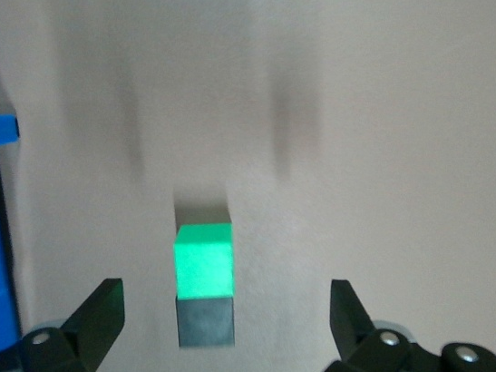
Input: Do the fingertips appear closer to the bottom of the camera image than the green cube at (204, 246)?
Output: Yes
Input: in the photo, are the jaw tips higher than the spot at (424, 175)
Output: No
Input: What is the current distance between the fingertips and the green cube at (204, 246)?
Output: About 3.7 centimeters
